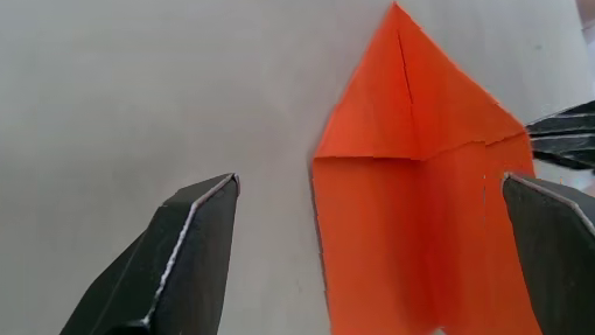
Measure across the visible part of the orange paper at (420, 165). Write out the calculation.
Physical size ≈ 14.0 cm
Endpoints: (399, 7), (444, 331)
Size in the image = √((444 − 399)² + (331 − 7)²) = 327 px
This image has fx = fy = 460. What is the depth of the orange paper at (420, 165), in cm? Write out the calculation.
Depth = focal length × physical size ÷ size in the image = 460 × 14.0 ÷ 327 = 19.7 cm
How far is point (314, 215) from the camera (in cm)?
14.7
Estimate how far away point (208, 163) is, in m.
0.118
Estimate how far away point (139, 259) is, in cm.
6.5
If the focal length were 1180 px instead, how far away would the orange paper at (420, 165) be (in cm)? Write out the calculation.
Depth = focal length × physical size ÷ size in the image = 1180 × 14.0 ÷ 327 = 50.5 cm
